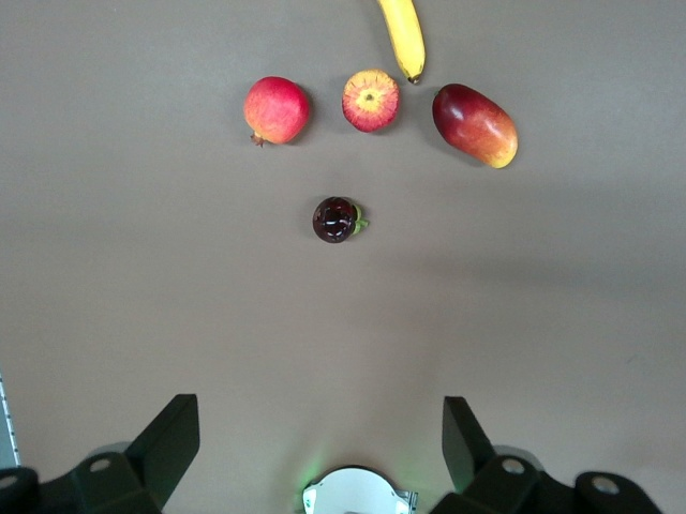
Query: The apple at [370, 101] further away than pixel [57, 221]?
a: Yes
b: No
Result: b: No
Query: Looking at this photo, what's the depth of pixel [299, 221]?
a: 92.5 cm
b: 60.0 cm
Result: b: 60.0 cm
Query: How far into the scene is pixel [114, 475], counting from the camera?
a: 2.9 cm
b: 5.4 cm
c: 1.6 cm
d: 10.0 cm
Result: d: 10.0 cm
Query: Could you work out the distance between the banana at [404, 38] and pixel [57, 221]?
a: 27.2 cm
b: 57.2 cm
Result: b: 57.2 cm
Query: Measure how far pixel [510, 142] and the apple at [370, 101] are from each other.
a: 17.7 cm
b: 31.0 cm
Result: a: 17.7 cm
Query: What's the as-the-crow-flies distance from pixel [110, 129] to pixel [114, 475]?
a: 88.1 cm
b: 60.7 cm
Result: b: 60.7 cm
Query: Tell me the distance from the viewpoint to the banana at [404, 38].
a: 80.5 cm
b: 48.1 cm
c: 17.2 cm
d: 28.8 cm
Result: b: 48.1 cm
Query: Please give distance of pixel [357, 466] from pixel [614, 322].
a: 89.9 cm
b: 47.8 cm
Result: b: 47.8 cm
